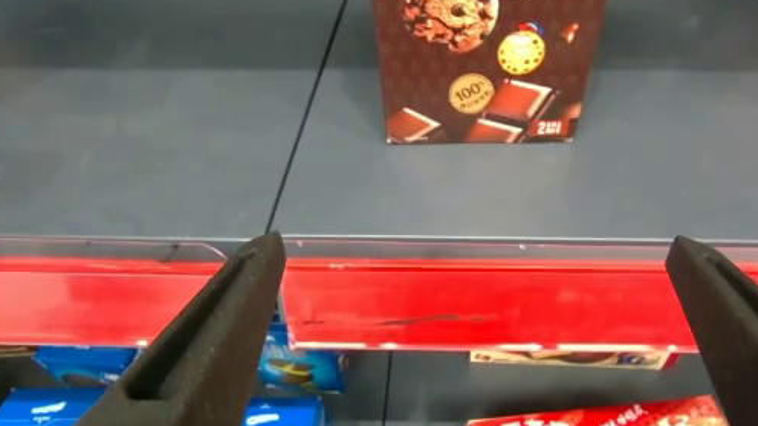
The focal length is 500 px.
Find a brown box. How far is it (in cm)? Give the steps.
Position in the image: (485, 51)
Edges: (381, 67), (590, 67)
Span in pixels = 590 - 381 = 209 px
Physical span ≈ 8.6 cm
Distance = focal length · physical span / span in pixels = 500 · 8.6 / 209 = 20.6 cm
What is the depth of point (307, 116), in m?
0.252
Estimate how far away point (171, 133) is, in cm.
24.6
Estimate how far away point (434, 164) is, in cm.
22.7
